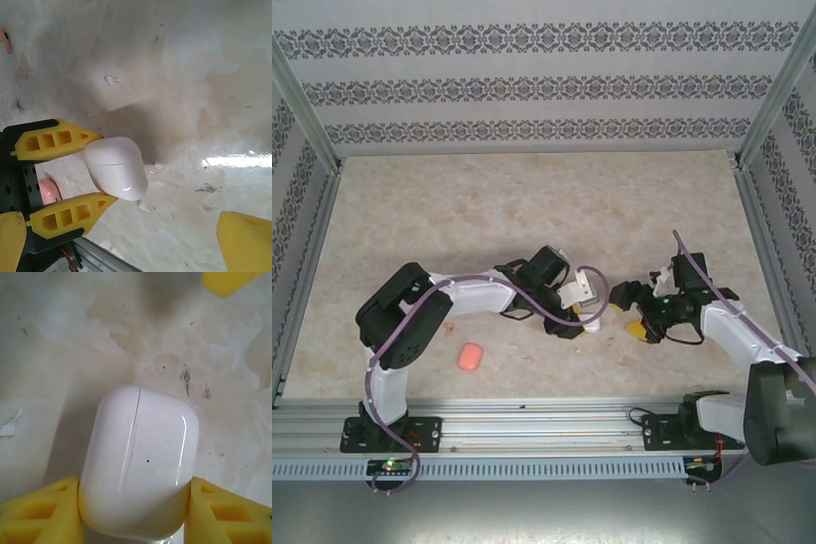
Q: Pick the farther one: the point at (9, 246) or the worktop at (234, 102).
A: The worktop at (234, 102).
Q: Let me know the depth of the point at (12, 204).
A: 16.3 centimetres.
Q: Does the camera see the point at (130, 205) from a shorter distance than the point at (247, 130)?
A: No.
Q: Measure the straight-line distance from the point at (28, 181) to the point at (172, 126).
A: 13.6 centimetres.
Q: What is the distance between the camera and the point at (132, 144)?
A: 14.7 centimetres.
Q: distance camera the point at (28, 181)
A: 19.1 centimetres.
